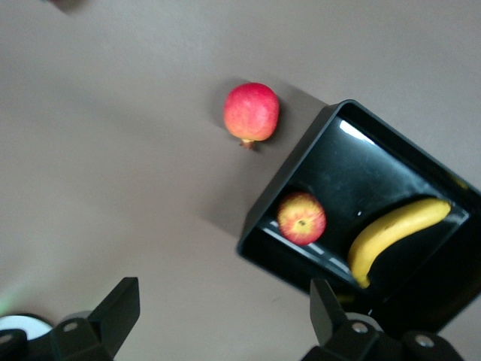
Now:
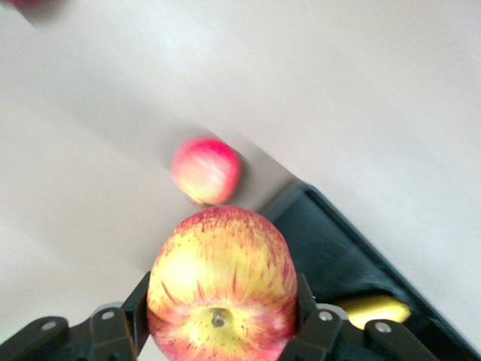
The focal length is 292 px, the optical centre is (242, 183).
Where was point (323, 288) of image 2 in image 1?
[368, 203]
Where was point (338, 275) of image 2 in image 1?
[382, 190]
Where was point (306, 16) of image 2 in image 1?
out of view
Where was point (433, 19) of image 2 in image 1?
out of view
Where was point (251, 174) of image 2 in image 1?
[288, 112]
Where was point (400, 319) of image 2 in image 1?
[445, 216]
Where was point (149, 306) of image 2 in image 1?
moved
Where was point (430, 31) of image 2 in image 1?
out of view
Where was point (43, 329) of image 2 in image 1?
on the gripper
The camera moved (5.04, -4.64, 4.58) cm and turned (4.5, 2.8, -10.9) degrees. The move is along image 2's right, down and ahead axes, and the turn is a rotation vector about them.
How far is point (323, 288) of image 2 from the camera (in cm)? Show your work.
In image 1: (368, 203)
Lens distortion: small
With the camera's turn undone = (368, 203) rotated by (-4.5, -2.8, 10.9) degrees = (345, 248)
Shift in y = 248 - 288 = -40 px
Pixels from centre = 248 - 183 = 65 px
Depth = (focal length × move down - pixels from centre × move ahead) / shift = (292 × (-4.64) - 65 × 4.58) / (-40) = (-1354.88 - 297.7) / (-40) = -1652.58 / (-40) = 41.3 cm
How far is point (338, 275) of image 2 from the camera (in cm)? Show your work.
In image 1: (382, 190)
Lens distortion: small
With the camera's turn undone = (382, 190) rotated by (-4.5, -2.8, 10.9) degrees = (360, 237)
Shift in y = 237 - 275 = -38 px
Pixels from centre = 237 - 183 = 54 px
Depth = (focal length × move down - pixels from centre × move ahead) / shift = (292 × (-4.64) - 54 × 4.58) / (-38) = (-1354.88 - 247.32) / (-38) = -1602.2 / (-38) = 42.2 cm
